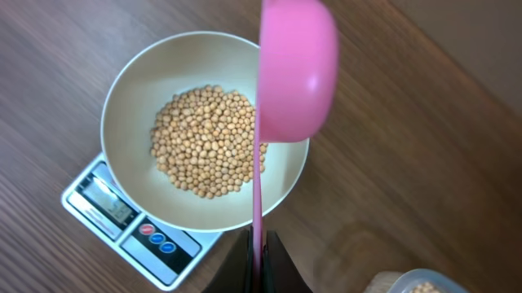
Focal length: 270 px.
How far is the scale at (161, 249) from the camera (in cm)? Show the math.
Actual size ~ 15.4 cm
Opposite edges: (81, 171), (196, 265)
Size in the image = sqrt((196 - 81)**2 + (265 - 171)**2) = 149 px
Distance from the camera = focal length * actual size / size in the image = 270 * 15.4 / 149 = 27.9 cm
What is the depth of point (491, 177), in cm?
37.3
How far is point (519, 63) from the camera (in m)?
0.39
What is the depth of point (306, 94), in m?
0.10
